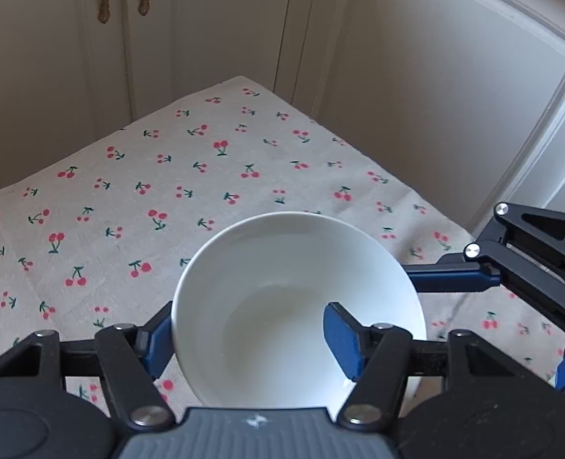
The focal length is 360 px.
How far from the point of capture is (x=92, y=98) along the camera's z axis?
0.494 meters

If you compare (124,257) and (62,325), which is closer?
(62,325)

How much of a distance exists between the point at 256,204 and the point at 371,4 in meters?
0.528

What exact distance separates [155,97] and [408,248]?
0.523m

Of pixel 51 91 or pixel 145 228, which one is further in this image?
pixel 51 91

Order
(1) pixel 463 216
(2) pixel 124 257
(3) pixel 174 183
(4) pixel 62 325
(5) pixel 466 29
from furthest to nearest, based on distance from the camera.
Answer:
(1) pixel 463 216 → (5) pixel 466 29 → (3) pixel 174 183 → (2) pixel 124 257 → (4) pixel 62 325

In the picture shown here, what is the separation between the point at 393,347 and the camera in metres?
0.091

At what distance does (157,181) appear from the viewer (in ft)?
0.865

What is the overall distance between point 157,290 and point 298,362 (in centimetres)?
10.1

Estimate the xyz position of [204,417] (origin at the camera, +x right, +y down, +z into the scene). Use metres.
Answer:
(-0.014, 0.036, 0.061)

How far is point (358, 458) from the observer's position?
0.168ft

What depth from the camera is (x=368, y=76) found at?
66.2cm

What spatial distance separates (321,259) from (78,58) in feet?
1.585

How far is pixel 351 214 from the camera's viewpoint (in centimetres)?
27.0

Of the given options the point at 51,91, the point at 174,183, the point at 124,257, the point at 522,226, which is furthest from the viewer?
the point at 51,91

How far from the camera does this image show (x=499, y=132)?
21.14 inches

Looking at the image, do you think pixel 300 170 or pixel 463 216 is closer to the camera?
pixel 300 170

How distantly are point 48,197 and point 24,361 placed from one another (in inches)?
8.01

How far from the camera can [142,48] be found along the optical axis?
19.55 inches

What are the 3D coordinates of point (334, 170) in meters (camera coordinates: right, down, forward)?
(0.044, -0.050, 0.301)

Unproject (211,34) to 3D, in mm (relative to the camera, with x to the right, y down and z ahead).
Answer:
(-125, -356, 586)

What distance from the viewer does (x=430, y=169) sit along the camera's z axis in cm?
68.4

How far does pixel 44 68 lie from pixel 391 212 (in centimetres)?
48.1
